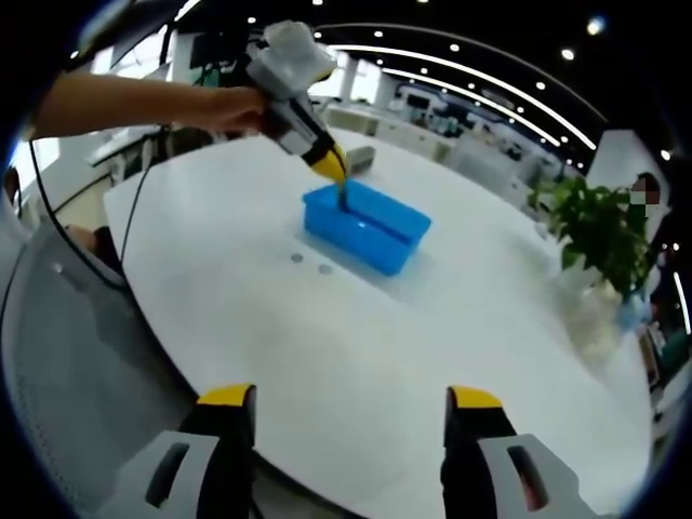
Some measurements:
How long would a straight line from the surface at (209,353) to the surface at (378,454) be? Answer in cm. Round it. about 18 centimeters
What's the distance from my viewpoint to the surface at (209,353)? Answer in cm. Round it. about 18 centimeters
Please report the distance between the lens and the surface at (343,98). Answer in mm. about 3814 millimeters
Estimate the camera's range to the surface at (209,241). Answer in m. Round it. about 0.28 meters
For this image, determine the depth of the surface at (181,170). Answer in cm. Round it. about 44 centimeters
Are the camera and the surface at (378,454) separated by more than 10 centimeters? yes
